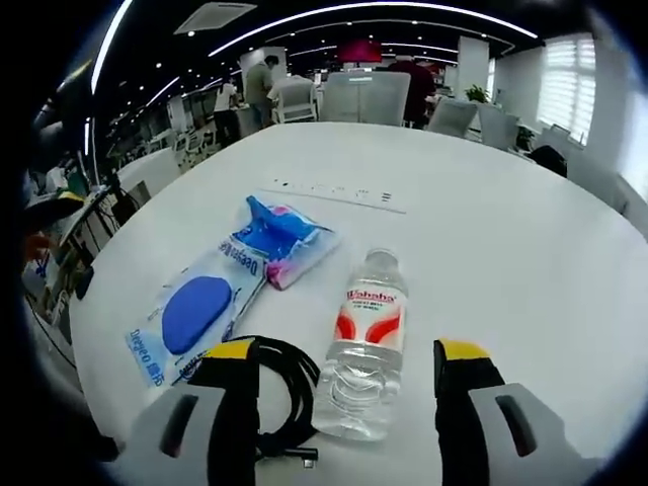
Does the flat blue-and-white packet at (198, 315) appear closer to the camera than the white table at (527, 253) in this picture?
[1] No
[2] Yes
=> 2
I need to know which of point (514, 225) and the smaller blue-and-pink pouch at (278, 237) is farther from the camera.
[1] point (514, 225)
[2] the smaller blue-and-pink pouch at (278, 237)
=> 1
Can you tell me whether point (189, 359) or point (346, 99) is closer to the camera?
[1] point (189, 359)
[2] point (346, 99)
=> 1
